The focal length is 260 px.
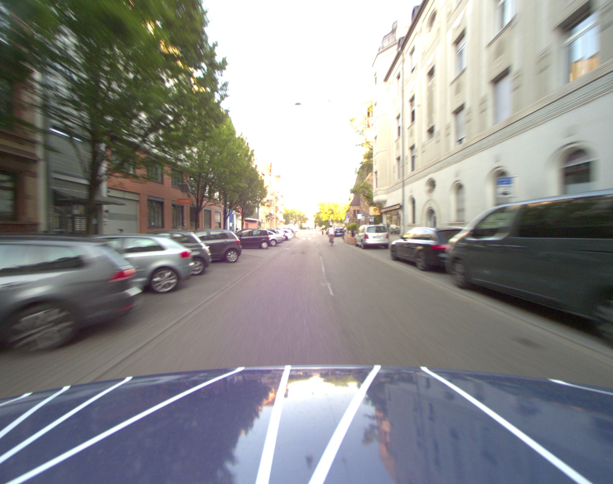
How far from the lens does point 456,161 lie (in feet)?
46.1

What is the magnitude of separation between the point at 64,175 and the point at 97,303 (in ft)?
47.0

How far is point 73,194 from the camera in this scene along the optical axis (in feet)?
42.0

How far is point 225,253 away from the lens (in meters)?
11.5

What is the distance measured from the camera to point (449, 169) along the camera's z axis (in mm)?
14705

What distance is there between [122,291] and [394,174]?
2396 centimetres

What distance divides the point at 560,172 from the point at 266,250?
52.2ft

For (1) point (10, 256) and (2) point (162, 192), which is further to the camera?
(2) point (162, 192)

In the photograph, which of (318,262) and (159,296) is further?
(318,262)

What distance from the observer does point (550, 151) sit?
28.5 ft

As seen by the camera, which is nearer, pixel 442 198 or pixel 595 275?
pixel 595 275

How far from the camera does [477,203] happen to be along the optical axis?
12361mm

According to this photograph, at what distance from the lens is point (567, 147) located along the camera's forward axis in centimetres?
816

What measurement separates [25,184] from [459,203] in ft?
67.8

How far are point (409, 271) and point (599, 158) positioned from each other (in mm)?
5548

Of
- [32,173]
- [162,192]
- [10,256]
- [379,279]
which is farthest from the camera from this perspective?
[162,192]

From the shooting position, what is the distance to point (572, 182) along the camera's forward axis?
8.89 meters

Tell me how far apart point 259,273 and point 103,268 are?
6381mm

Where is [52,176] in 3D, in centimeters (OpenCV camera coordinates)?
(-1260, -324, 1212)

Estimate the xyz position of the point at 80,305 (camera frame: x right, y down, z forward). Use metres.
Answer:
(-2.97, 0.83, 3.28)

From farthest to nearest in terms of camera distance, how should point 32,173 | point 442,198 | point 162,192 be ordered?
point 162,192, point 442,198, point 32,173

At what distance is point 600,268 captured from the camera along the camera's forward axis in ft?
10.9

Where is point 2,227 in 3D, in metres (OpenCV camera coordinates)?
(-12.34, -0.60, 9.85)
